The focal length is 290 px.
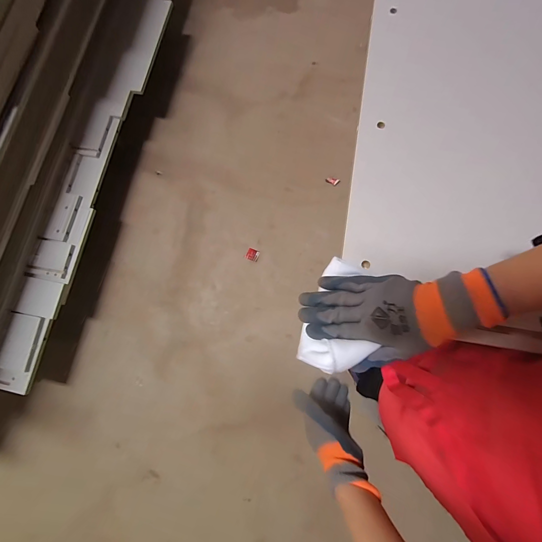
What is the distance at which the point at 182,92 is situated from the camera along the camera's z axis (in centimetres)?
145.2

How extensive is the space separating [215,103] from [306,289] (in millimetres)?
1038

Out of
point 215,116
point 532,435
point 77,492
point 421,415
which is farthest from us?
point 215,116

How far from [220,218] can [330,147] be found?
2.011 feet

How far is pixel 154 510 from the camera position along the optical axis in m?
1.069

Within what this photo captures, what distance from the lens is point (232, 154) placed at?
139.6cm

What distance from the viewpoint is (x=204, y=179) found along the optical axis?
4.501 ft

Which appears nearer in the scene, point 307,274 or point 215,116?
point 307,274

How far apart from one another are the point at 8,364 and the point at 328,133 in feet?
5.235

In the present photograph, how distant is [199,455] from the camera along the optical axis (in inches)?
43.48

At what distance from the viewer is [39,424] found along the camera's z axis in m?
1.131

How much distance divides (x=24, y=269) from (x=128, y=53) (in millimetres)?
1009

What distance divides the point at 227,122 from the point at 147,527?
68.02 inches

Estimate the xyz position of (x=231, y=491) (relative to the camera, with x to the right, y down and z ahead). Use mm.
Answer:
(-149, 826, 1083)

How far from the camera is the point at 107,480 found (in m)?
1.066

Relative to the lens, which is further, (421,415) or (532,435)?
(421,415)

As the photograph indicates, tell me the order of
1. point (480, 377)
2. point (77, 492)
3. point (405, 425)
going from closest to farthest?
point (480, 377) < point (405, 425) < point (77, 492)

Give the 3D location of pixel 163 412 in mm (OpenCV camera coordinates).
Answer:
(-411, 541, 1105)

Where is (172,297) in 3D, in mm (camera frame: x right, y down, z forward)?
(-420, 114, 1232)

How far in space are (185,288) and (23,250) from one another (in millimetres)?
589

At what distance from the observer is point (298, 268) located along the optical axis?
1.224 m

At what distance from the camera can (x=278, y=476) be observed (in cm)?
110.0

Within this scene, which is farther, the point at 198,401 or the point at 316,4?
the point at 316,4
